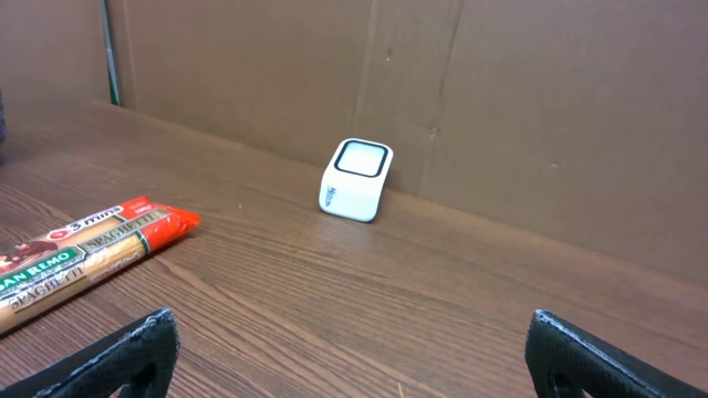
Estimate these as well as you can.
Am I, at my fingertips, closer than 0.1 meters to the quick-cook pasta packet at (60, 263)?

No

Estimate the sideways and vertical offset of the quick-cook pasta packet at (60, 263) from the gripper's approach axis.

Left by 0.263 meters / down by 0.116 meters

